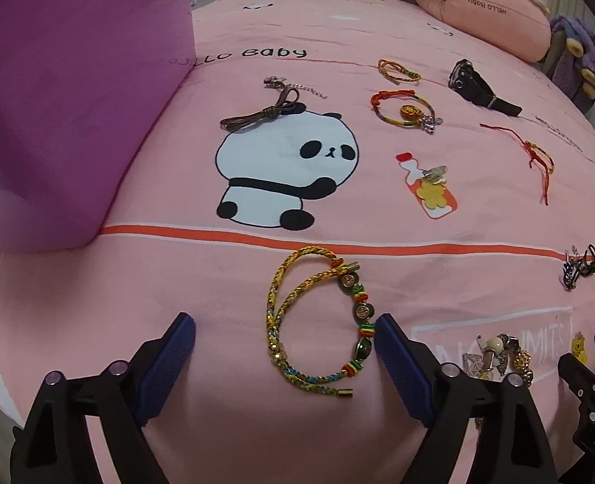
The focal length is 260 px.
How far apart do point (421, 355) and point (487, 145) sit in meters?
0.209

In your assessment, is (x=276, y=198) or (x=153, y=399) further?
(x=276, y=198)

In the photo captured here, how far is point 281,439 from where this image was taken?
81mm

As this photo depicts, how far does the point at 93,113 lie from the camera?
0.100m

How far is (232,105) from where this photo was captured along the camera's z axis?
18.9cm

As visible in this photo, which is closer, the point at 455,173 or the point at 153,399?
the point at 153,399

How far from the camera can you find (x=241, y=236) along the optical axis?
0.127 meters

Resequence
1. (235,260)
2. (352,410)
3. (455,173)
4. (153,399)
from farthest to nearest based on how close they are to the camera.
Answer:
(455,173), (235,260), (352,410), (153,399)

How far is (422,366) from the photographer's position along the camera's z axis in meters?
0.072

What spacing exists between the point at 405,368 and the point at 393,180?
109 mm

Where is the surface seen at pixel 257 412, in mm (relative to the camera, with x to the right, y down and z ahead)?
(-16, 69, 87)

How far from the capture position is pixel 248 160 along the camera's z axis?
0.154 meters

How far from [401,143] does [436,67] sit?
0.846ft

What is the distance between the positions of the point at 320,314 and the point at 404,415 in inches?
2.39

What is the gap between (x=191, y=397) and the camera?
0.088 metres

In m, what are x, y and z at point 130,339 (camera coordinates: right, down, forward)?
(-0.081, 0.047, 0.098)

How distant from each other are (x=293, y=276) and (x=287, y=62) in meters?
0.252

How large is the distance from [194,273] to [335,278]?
0.219 ft

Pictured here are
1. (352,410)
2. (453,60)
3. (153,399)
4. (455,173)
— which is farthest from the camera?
(453,60)

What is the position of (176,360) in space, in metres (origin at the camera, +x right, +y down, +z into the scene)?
(-0.047, 0.046, 0.084)

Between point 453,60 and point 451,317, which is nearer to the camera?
point 451,317

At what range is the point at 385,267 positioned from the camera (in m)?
0.118

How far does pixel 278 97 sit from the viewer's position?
0.194 m
